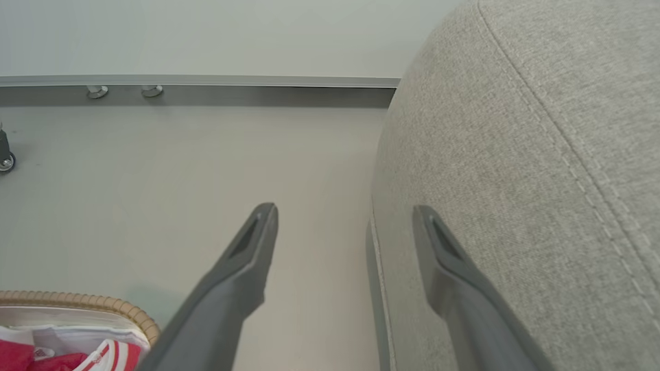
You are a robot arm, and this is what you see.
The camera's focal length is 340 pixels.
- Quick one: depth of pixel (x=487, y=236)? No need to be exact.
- 15 centimeters
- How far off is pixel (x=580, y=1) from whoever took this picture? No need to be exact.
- 18 centimeters
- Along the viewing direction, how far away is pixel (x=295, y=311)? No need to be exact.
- 41 centimeters
